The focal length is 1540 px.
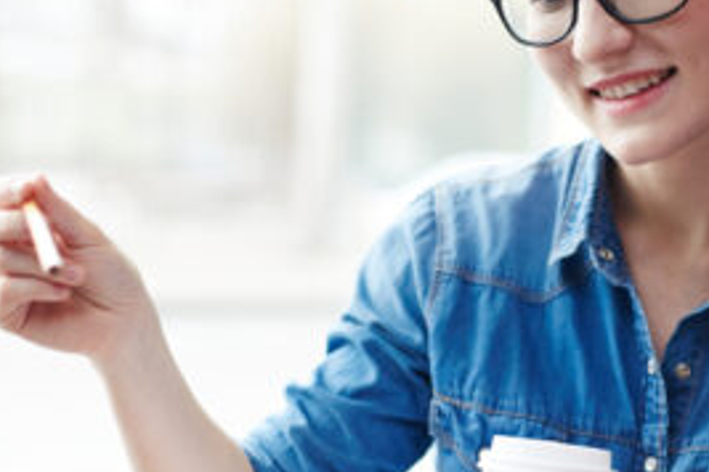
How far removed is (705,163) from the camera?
1.63m

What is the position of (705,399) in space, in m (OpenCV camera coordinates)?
(0.36, 0.17, 1.53)

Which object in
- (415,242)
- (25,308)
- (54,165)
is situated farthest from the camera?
(54,165)

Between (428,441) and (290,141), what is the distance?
1.85 meters

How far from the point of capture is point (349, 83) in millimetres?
3556

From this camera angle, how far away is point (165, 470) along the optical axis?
147 centimetres

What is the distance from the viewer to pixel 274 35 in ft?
11.4

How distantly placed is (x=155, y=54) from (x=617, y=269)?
1889 millimetres

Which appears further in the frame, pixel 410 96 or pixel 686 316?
pixel 410 96

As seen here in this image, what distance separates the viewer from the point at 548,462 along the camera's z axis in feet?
3.85

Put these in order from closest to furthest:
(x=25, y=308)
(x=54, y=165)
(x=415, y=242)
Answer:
1. (x=25, y=308)
2. (x=415, y=242)
3. (x=54, y=165)

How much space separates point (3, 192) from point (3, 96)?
1819mm

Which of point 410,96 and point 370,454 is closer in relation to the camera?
point 370,454

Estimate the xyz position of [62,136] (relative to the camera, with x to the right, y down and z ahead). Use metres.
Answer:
(-0.59, -0.20, 3.23)

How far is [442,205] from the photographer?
1.70 m

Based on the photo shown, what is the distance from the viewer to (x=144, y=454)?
1.48m

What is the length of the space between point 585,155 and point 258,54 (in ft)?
6.00

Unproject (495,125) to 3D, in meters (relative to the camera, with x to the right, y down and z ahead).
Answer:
(0.34, -0.26, 3.71)

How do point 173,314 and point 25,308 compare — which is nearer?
point 25,308

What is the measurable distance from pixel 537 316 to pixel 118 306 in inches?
17.5

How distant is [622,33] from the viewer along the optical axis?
1.55m

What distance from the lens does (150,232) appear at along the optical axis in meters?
3.36

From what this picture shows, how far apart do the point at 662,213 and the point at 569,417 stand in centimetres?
26
